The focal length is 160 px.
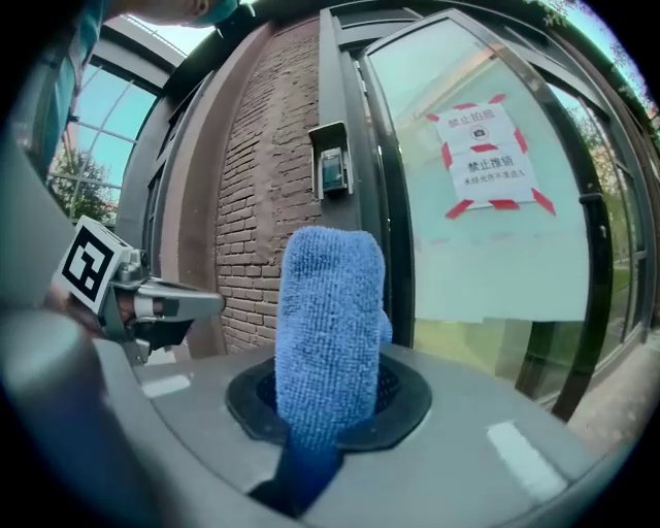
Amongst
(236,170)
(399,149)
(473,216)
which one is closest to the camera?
(473,216)

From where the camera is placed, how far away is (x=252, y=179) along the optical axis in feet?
2.586

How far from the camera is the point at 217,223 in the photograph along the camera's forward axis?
0.884m

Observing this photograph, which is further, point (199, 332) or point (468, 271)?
point (199, 332)

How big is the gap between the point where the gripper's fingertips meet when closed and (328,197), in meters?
0.489

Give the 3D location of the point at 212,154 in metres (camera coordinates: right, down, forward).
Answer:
(-0.860, -0.771, 0.838)

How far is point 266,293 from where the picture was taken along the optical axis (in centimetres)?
74.5

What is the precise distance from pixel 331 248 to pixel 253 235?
2.725 ft

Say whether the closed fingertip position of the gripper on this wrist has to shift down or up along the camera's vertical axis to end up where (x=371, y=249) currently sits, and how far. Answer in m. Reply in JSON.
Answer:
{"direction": "up", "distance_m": 0.058}

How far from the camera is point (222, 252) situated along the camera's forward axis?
0.859 m

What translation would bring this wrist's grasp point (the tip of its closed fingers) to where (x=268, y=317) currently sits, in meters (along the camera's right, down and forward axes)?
(-0.315, 0.240, 0.636)

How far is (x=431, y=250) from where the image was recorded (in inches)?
19.91

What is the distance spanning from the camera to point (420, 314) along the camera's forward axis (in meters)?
0.530

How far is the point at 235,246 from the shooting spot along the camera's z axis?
0.818 meters

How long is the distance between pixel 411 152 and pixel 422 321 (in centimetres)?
68.1

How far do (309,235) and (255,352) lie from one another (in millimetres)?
65

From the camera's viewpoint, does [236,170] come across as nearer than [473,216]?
No

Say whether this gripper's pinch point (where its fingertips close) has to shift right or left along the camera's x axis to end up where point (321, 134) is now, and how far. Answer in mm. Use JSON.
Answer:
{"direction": "left", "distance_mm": 29}

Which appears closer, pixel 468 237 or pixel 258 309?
pixel 468 237

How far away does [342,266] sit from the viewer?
6.2cm

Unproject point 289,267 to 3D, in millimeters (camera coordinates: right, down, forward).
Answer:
(-17, 3, 63)

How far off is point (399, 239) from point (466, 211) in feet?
0.861

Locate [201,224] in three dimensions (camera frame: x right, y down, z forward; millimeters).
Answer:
(-848, -235, 834)

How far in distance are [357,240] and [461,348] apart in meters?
0.652

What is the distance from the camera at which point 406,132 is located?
20.80 inches

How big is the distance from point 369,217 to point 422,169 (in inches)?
11.40

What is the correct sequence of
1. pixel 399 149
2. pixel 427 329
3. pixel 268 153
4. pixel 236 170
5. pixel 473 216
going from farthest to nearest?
pixel 236 170, pixel 268 153, pixel 399 149, pixel 427 329, pixel 473 216
